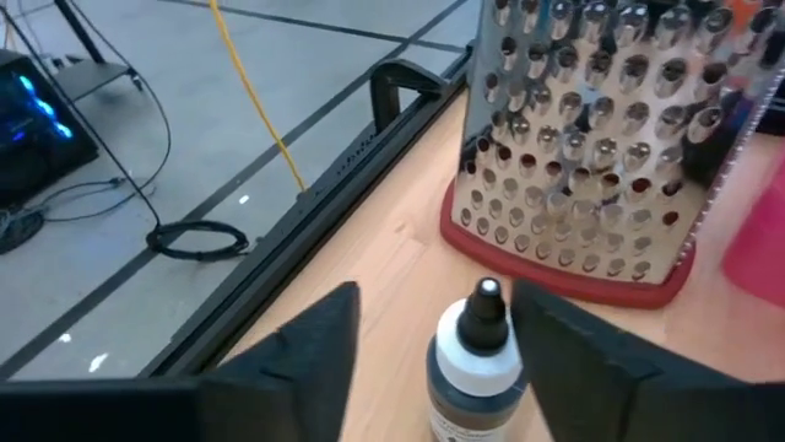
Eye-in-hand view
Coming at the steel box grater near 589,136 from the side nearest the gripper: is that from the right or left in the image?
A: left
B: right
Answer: A
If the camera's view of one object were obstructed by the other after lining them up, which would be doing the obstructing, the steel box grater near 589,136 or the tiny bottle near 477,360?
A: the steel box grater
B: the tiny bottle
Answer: B
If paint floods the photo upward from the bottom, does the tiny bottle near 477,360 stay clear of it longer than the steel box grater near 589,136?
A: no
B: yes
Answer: A
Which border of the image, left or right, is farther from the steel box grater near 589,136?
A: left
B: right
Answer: A
